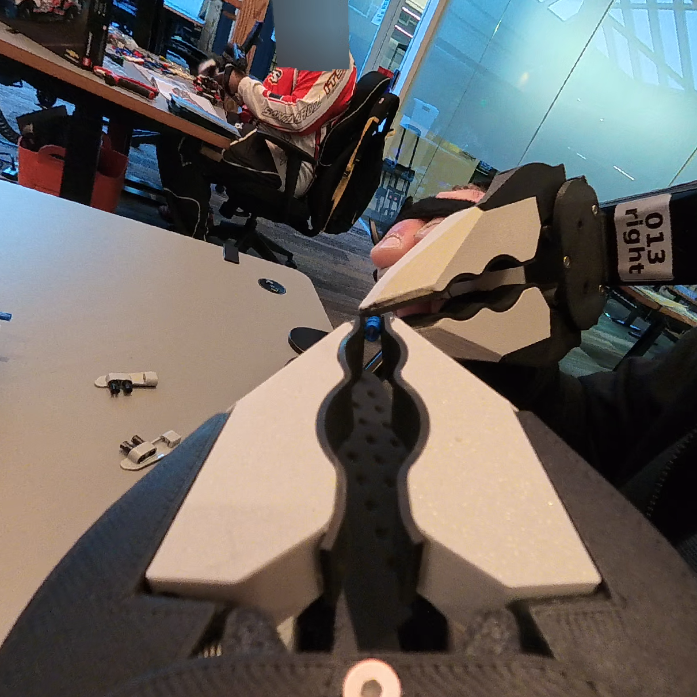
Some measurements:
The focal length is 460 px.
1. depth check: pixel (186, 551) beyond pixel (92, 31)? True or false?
False
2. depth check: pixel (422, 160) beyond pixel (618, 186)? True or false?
True
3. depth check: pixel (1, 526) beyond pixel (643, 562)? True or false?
True
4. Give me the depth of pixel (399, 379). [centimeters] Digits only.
10.4
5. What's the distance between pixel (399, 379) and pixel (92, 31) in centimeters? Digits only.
164.9
